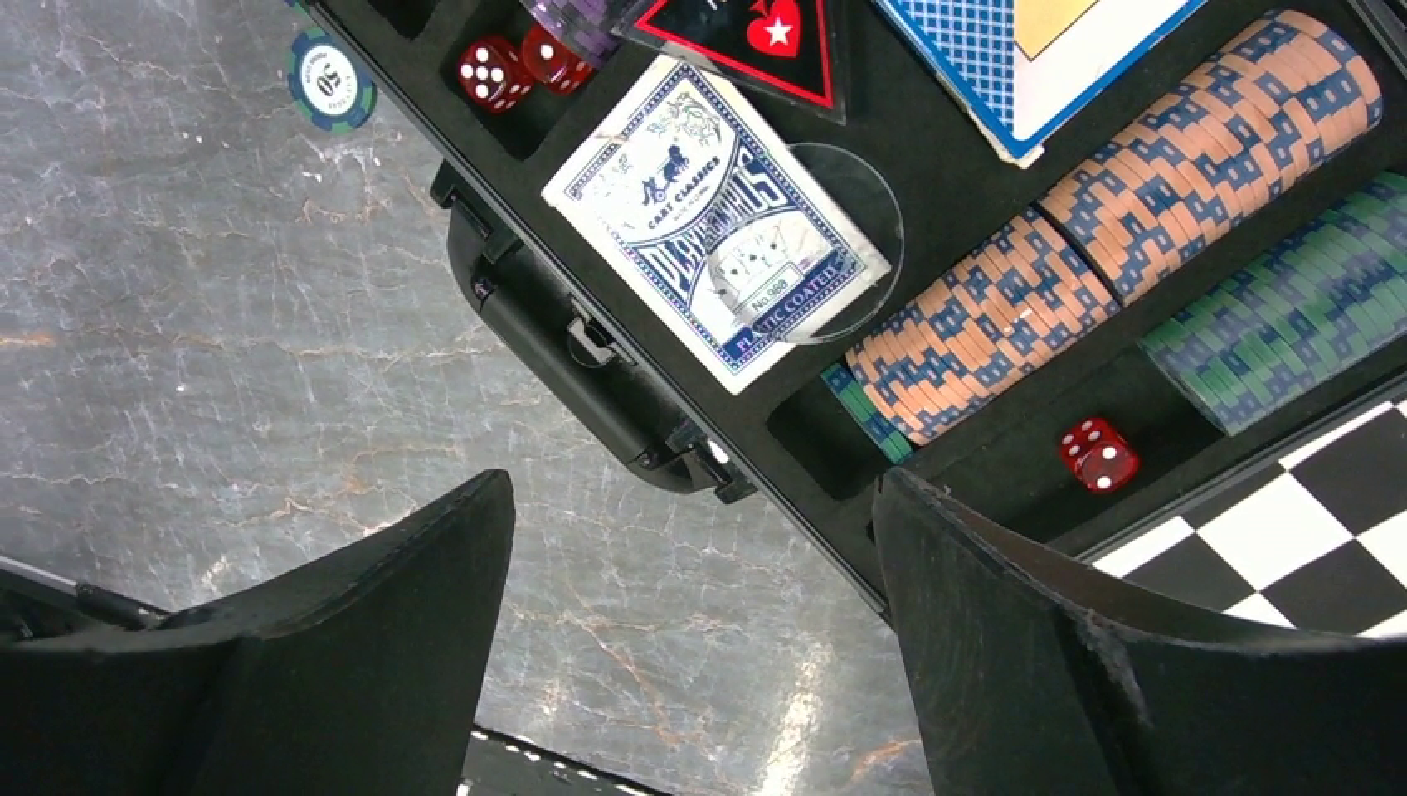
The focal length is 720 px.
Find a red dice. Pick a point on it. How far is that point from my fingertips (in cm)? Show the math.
Where the fingertips would meet: pixel (692, 481), depth ~ 15.0 cm
Red dice: pixel (1100, 460), depth ~ 22.9 cm
Ahead = object depth - fingertip depth = 22.9 - 15.0 = 7.9 cm
Right of the fingertips ~ 13.1 cm
Down from the fingertips ~ 0.2 cm
Total distance = sqrt(ahead**2 + right**2 + down**2) = sqrt(7.9**2 + 13.1**2 + 0.2**2) = 15.3 cm
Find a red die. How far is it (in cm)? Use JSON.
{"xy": [555, 65], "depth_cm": 22.5}
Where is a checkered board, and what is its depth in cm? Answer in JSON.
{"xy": [1281, 554], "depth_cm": 27.1}
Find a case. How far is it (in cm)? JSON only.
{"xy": [769, 440], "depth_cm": 24.6}
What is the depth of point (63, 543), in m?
0.44
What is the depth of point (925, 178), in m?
0.20
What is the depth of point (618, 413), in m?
0.29
